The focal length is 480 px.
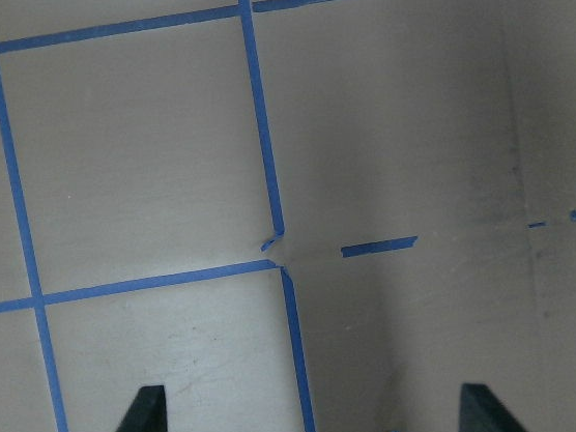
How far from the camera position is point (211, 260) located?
0.47 metres

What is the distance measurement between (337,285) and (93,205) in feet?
0.82

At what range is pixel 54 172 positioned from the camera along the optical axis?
45.9 cm

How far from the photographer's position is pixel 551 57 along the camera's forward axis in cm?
46.2

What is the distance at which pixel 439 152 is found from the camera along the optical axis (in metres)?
0.47

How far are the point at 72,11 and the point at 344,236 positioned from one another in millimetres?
337

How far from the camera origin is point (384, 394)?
18.95 inches

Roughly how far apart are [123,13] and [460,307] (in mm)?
432

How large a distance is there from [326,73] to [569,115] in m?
0.24

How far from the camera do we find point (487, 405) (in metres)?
0.13

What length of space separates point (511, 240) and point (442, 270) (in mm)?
73

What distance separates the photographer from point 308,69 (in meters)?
0.46

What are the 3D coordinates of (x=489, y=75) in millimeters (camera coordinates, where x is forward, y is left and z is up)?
(462, -193, 135)

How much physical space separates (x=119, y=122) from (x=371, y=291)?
0.966 feet

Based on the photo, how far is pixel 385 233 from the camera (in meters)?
0.47

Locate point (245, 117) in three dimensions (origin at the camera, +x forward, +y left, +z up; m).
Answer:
(0.460, 0.041, 0.095)

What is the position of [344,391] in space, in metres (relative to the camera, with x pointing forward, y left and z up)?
(0.480, -0.056, -0.175)

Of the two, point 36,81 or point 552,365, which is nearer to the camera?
point 36,81

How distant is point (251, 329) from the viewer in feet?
1.56
